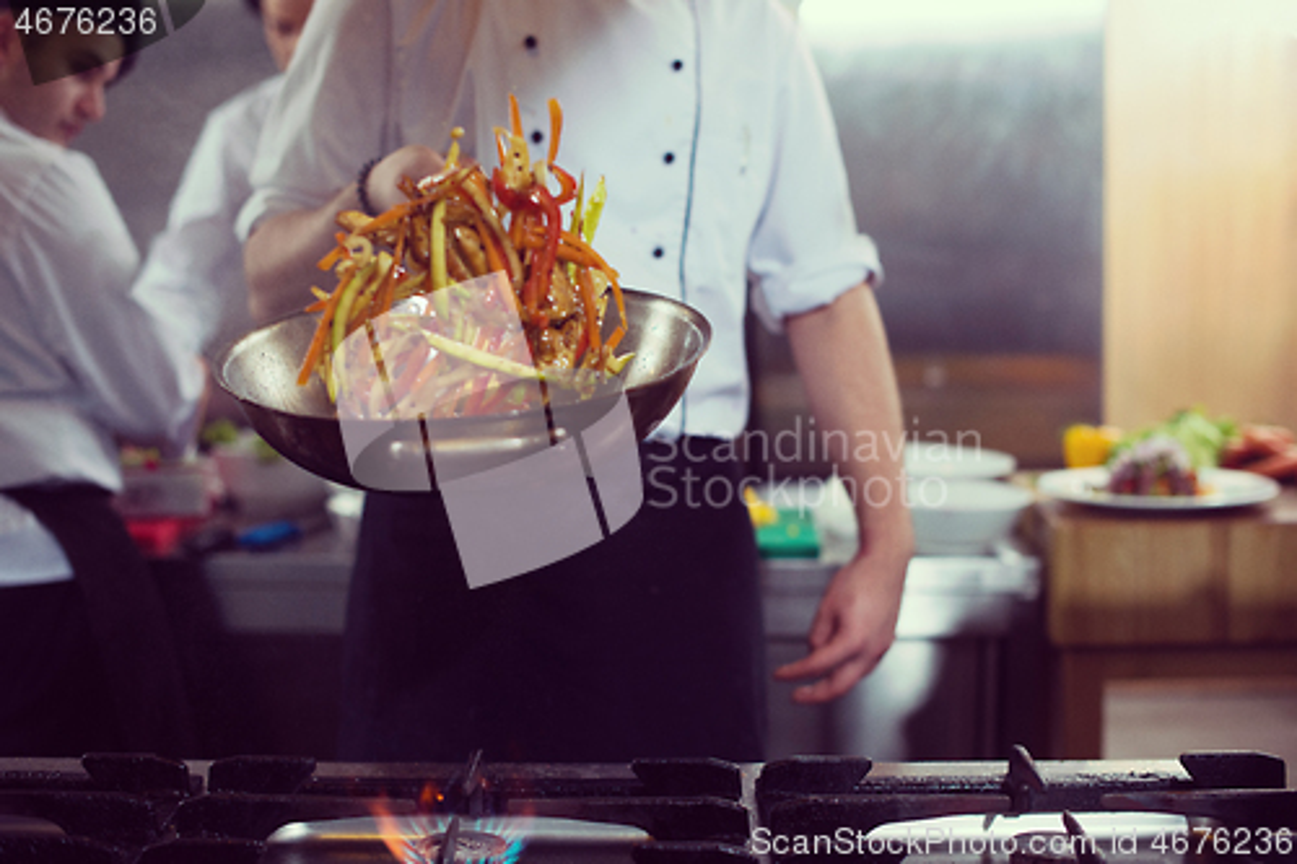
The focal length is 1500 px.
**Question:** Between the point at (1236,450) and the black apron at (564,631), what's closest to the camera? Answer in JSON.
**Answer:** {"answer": "black apron at (564,631)"}

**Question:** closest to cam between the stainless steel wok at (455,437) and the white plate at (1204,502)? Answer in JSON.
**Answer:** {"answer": "stainless steel wok"}

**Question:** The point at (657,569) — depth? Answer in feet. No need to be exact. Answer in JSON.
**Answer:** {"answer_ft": 4}

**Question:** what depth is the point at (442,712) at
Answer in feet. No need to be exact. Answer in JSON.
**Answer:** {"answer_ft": 4}

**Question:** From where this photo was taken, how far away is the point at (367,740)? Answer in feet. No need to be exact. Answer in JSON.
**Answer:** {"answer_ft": 4}

